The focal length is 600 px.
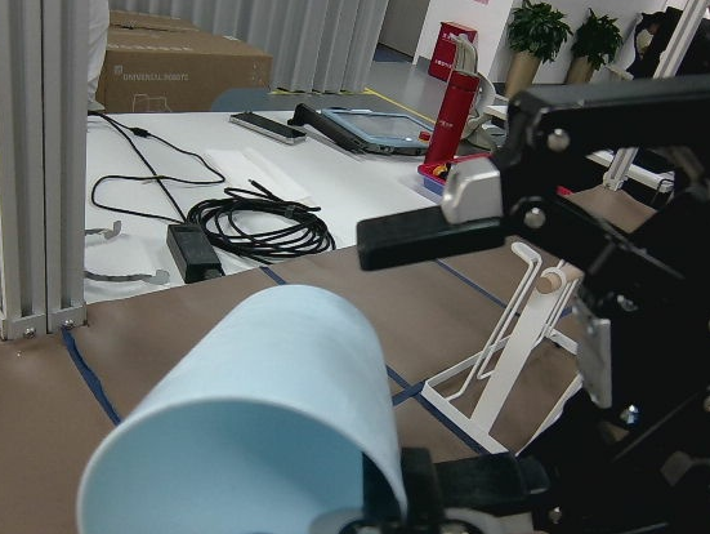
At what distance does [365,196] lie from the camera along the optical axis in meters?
1.145

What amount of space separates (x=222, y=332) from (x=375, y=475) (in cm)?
6.1

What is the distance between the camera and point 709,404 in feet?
0.551

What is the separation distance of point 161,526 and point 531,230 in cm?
12.9

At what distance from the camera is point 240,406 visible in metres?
0.185

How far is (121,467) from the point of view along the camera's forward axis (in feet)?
0.514

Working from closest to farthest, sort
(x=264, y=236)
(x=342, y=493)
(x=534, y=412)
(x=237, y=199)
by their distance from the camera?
(x=342, y=493)
(x=534, y=412)
(x=264, y=236)
(x=237, y=199)

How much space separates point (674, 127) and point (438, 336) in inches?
20.97

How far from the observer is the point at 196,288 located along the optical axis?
2.061 ft

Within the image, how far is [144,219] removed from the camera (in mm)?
876

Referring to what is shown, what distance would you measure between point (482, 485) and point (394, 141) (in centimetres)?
126.1

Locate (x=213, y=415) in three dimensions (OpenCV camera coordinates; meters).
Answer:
(-0.043, 0.045, 0.180)

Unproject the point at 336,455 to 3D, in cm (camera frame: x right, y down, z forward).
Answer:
(-0.6, 5.9, 18.5)

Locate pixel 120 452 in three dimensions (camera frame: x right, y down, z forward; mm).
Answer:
(-61, 48, 156)

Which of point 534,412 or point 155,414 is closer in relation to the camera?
point 155,414

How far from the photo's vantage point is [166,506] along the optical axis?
16.8 centimetres

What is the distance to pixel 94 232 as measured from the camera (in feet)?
2.622

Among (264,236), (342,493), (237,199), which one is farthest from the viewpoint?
(237,199)

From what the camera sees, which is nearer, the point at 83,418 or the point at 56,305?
the point at 83,418

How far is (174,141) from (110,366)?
750 millimetres

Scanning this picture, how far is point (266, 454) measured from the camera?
186 mm

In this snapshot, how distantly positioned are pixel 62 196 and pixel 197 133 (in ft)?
2.633

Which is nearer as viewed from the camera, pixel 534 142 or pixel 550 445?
pixel 534 142
